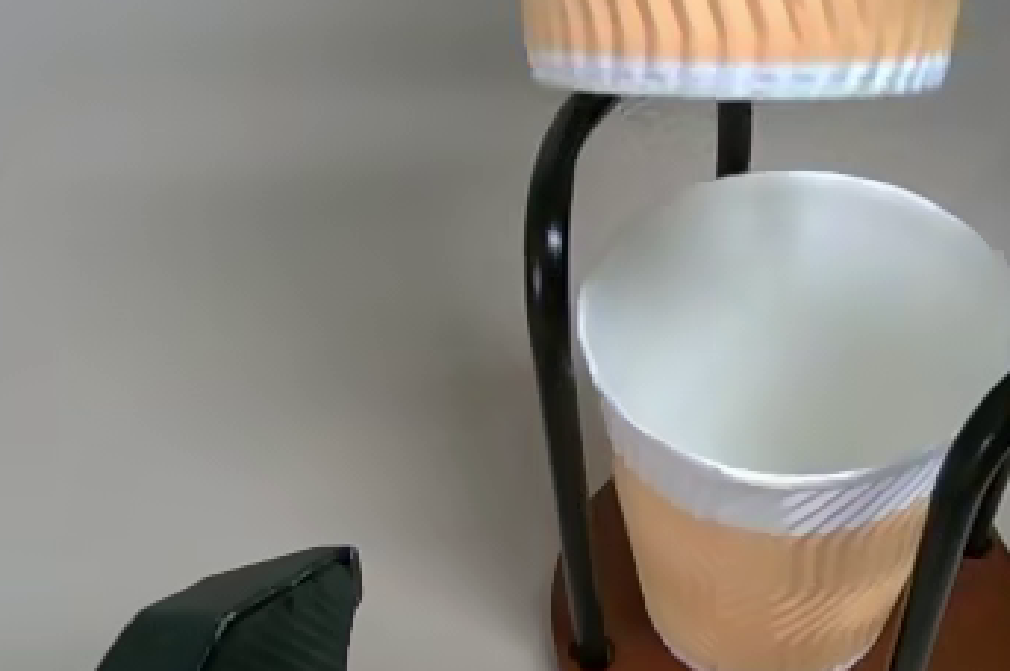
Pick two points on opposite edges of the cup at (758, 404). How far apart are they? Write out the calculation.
Actual size: about 9.6 cm
Opposite edges: (653, 622), (868, 180)
Size in the image = sqrt((868 - 653)^2 + (622 - 180)^2) = 492 px
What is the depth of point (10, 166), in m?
0.36
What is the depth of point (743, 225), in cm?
20.3
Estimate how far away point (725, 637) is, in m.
0.23
